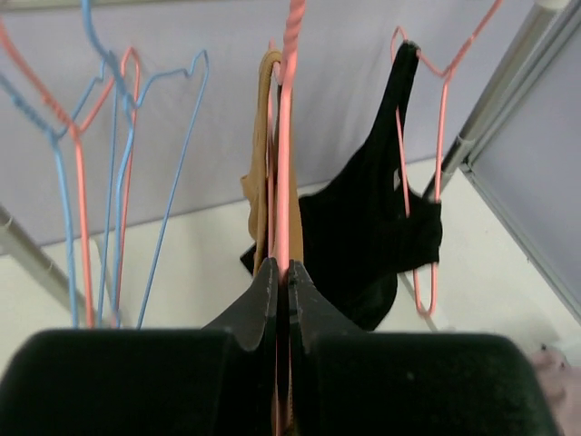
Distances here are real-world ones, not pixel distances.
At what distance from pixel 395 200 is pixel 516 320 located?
41.6 centimetres

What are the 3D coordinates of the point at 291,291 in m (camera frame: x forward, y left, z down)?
(0.104, 0.000, 0.021)

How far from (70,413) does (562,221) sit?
2.984ft

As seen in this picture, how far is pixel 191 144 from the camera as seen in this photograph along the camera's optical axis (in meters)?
0.568

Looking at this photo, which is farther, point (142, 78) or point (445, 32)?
point (445, 32)

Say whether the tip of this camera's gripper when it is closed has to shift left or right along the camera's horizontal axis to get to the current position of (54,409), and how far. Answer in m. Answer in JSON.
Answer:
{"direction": "left", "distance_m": 0.018}

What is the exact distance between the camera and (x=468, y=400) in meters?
0.030

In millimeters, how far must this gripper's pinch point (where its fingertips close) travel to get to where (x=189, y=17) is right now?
380

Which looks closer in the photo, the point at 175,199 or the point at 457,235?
the point at 175,199

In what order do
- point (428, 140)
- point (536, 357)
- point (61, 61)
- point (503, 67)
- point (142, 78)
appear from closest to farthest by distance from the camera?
point (503, 67), point (61, 61), point (142, 78), point (536, 357), point (428, 140)

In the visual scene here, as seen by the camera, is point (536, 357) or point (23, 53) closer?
point (23, 53)

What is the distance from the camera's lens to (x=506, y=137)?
80.5 centimetres

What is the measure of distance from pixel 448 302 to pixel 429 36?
46.2 cm

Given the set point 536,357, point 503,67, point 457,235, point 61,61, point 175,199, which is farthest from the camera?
point 457,235

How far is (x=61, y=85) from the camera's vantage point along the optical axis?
417 mm

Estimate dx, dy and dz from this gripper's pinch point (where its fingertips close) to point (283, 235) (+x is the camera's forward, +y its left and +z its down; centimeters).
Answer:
(0.4, 0.2, -1.3)

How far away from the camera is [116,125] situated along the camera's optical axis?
490 millimetres

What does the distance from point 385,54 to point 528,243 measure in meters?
0.547

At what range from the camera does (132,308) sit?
1.953ft

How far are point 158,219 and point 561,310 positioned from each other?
802 mm

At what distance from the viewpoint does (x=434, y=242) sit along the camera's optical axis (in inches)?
12.83

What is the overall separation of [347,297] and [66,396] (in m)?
0.540

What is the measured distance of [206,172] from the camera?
634mm

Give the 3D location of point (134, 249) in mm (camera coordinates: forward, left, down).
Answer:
(656, 292, 52)

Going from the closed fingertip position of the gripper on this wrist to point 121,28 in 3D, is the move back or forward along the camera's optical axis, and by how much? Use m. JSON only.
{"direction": "forward", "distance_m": 0.240}

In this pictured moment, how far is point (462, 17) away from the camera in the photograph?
21.45 inches

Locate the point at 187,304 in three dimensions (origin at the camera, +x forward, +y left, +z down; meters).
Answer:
(0.608, 0.180, 0.144)
